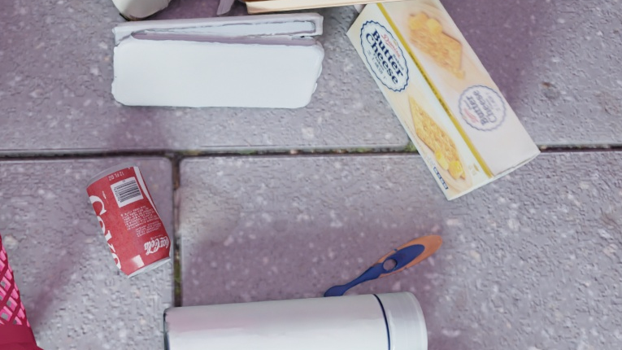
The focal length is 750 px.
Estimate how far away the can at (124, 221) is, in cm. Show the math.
Opposite edges: (105, 172), (148, 270)
Real size across the view ~ 10.0 cm
Apparent size = sqrt((148 - 105)**2 + (270 - 172)**2) = 107 px
Depth = focal length * real size / apparent size = 750 * 10.0 / 107 = 70.1 cm
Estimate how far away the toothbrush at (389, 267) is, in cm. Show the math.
Opposite edges: (328, 296), (439, 235)
Real size across the view ~ 12.2 cm
Apparent size = sqrt((439 - 328)**2 + (296 - 235)**2) = 127 px
Depth = focal length * real size / apparent size = 750 * 12.2 / 127 = 72.0 cm
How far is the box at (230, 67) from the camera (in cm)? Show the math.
Opposite edges: (112, 60), (322, 60)
Real size across the view ~ 20.8 cm
Apparent size = 322 - 112 = 210 px
Depth = focal length * real size / apparent size = 750 * 20.8 / 210 = 74.3 cm
